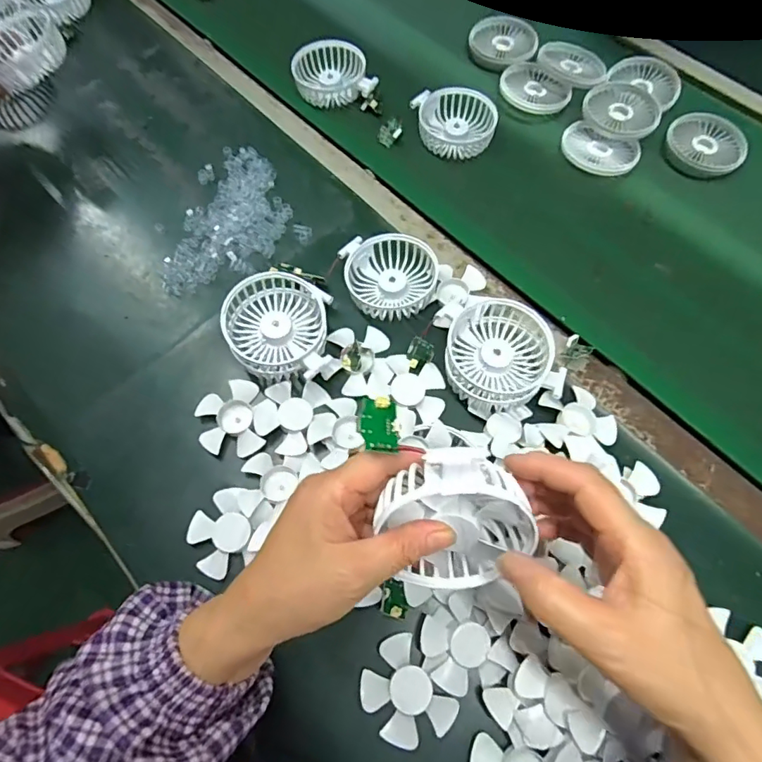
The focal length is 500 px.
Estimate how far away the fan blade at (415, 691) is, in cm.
37.0
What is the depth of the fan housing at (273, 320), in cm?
46.3
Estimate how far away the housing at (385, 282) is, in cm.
49.7
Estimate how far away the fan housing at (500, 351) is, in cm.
44.7
